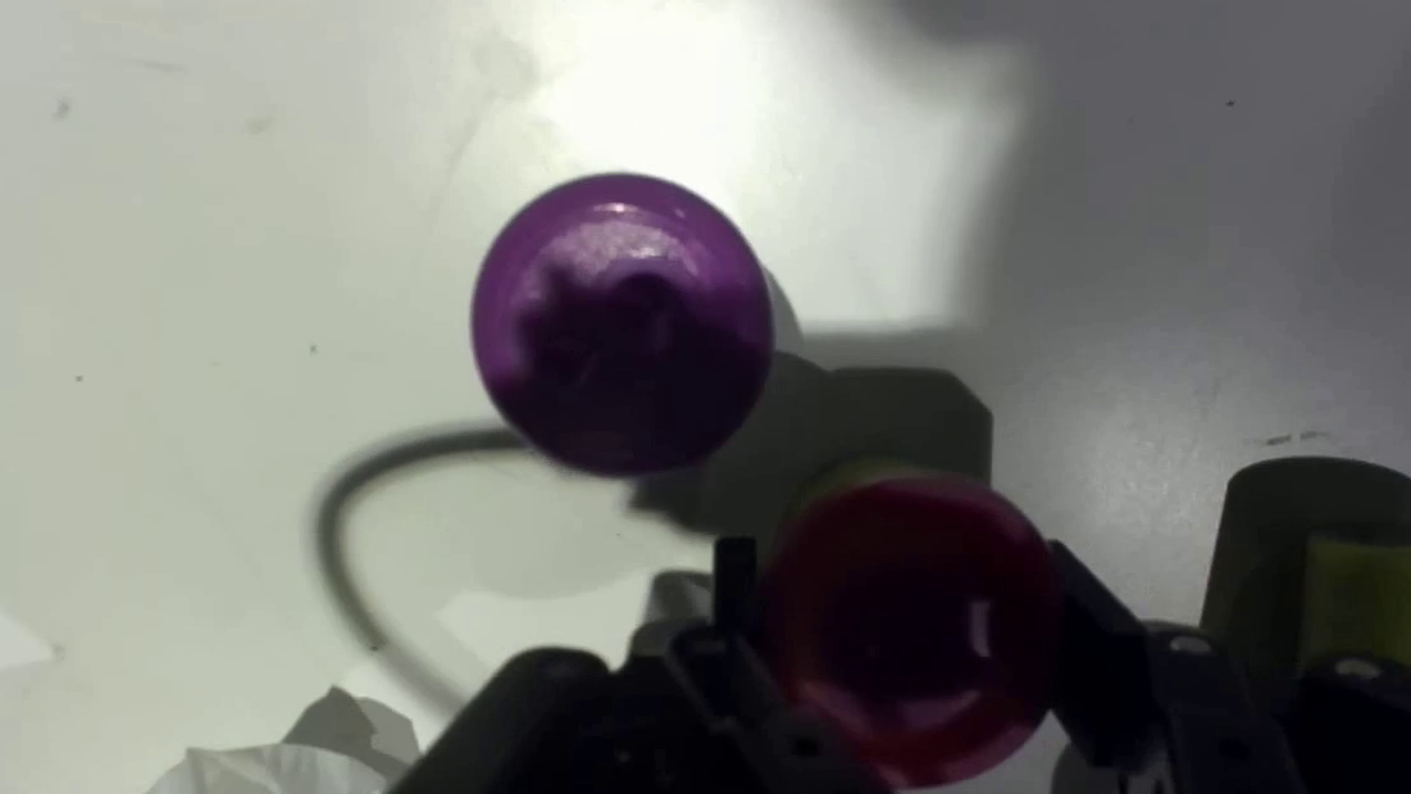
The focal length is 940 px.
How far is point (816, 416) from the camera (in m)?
0.195
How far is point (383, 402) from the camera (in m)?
0.198
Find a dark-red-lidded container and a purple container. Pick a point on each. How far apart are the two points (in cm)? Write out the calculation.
Dark-red-lidded container: pixel (920, 667), depth ≈ 14.7 cm
Purple container: pixel (622, 321), depth ≈ 13.6 cm
Offset in the image plane ≈ 7.0 cm
Depth offset = 14.7 − 13.6 = 1.1 cm
Distance = √(offset in the image plane² + depth offset²) = √(7.0² + 1.1²) = 7.1 cm
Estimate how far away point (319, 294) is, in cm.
19.4
